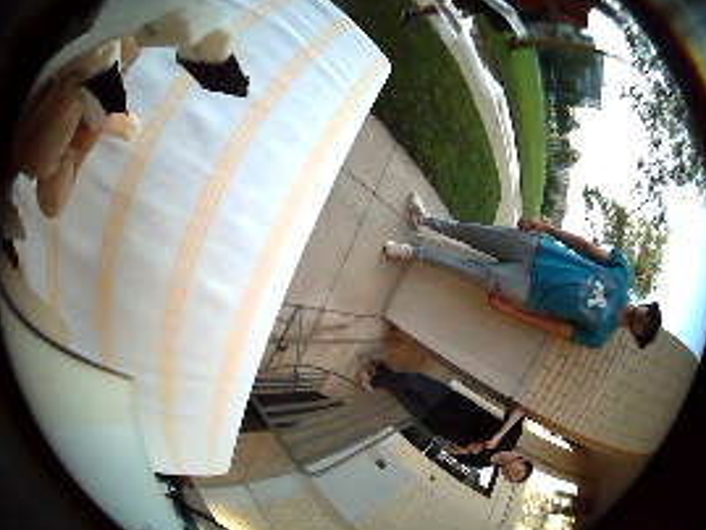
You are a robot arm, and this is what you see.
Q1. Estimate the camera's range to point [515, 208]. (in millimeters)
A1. 3780 mm

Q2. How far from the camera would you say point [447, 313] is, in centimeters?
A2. 132 cm

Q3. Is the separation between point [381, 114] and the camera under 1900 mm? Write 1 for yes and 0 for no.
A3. 1

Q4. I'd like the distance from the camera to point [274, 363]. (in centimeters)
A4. 114 cm

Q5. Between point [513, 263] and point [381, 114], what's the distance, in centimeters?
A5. 113 cm

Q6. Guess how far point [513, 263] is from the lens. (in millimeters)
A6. 864 mm

